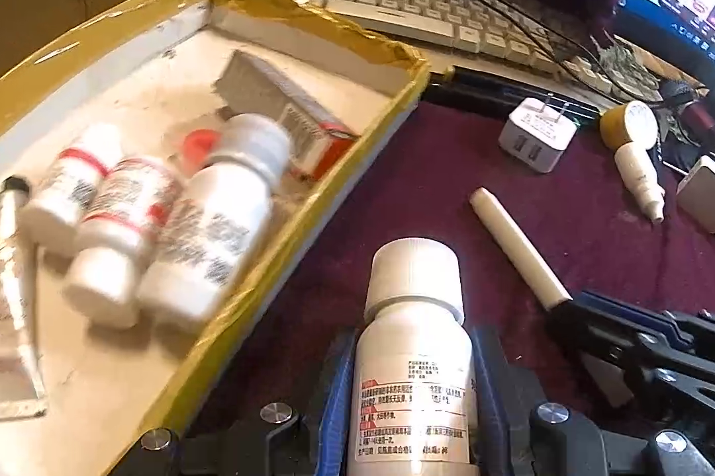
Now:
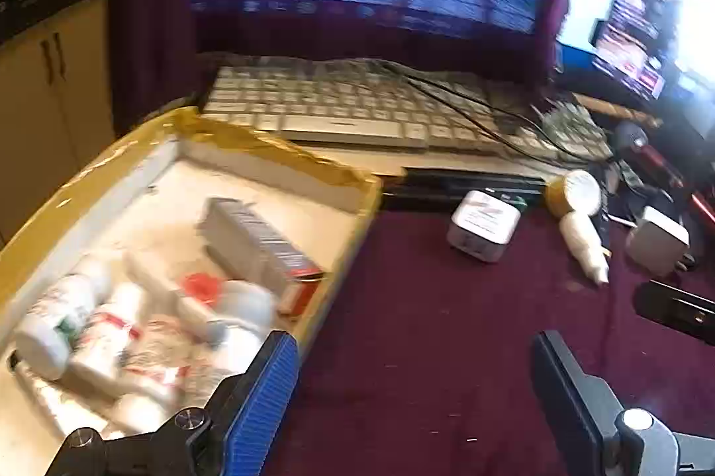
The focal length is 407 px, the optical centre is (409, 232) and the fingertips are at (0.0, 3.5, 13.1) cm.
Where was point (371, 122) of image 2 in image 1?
[422, 18]
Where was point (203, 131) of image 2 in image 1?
out of view
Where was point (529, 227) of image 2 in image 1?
[583, 151]
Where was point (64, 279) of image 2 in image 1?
[51, 132]
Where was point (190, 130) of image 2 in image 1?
out of view
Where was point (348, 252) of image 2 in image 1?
[389, 121]
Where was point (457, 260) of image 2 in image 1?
[508, 165]
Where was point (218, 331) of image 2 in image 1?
[214, 170]
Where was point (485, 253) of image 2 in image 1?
[539, 161]
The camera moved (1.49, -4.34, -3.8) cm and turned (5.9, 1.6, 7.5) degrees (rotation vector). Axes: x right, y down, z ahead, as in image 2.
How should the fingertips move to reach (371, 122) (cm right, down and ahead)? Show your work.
Match in image 1: (422, 18)
Lens distortion: too large to triangulate
Depth ≈ 35.3 cm
Right of the camera ≈ -3.4 cm
Down from the camera ≈ -9.8 cm
Offset = (right, down, depth) - fingertips = (-3.4, -9.8, 35.3) - (0.0, 3.5, 13.1) = (-3.4, -13.3, 22.2) cm
Would closing now pinch that exact spot? no
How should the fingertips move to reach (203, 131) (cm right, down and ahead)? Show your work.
Match in image 1: out of view, so can't triangulate
Depth ≈ 28.4 cm
Right of the camera ≈ -16.2 cm
Down from the camera ≈ -7.9 cm
Offset = (right, down, depth) - fingertips = (-16.2, -7.9, 28.4) - (0.0, 3.5, 13.1) = (-16.2, -11.4, 15.3) cm
Would closing now pinch that exact spot? no
